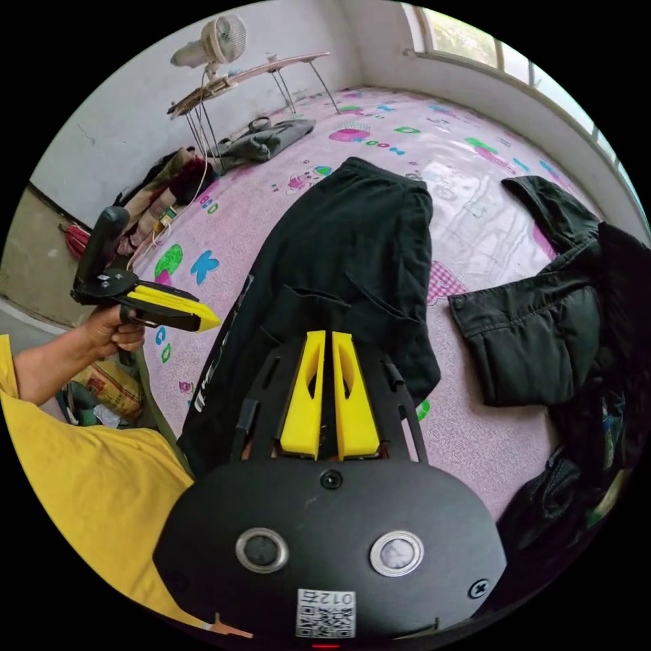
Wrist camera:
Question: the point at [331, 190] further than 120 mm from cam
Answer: Yep.

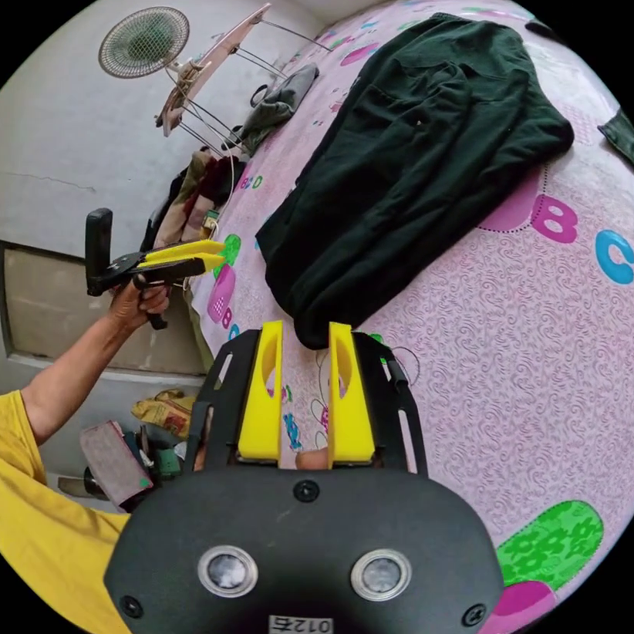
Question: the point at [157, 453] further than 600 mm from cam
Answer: Yep.

